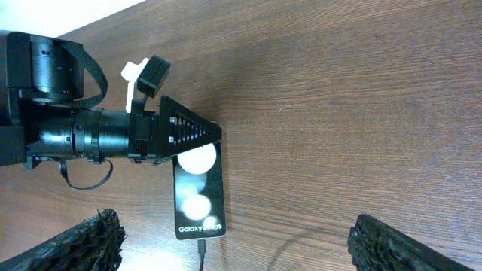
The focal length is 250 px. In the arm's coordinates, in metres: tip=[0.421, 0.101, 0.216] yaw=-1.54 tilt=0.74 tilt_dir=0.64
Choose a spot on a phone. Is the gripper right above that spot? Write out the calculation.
Phone: at (199, 215)
Going straight down, the gripper lands at: (326, 190)
Gap right in the picture ≈ -0.177 m
Gap up in the picture ≈ -0.043 m
Picture right, in the arm's axes = (cos(yaw), sin(yaw)) = (cos(-1.54), sin(-1.54)) = (0.031, -1.000)
Picture up, in the arm's axes = (-sin(yaw), cos(yaw)) = (1.000, 0.031)
Move = gap right · picture right + gap up · picture up = -0.177 · (0.031, -1.000) + (-0.043) · (1.000, 0.031) = (-0.048, 0.176) m
Target = tip + move = (0.421, 0.101) + (-0.048, 0.176) = (0.373, 0.277) m
Length of the move = √((-0.048)² + 0.176²) = 0.182 m
Lined up (within 0.02 m)? 0.182 ≥ 0.02, so no
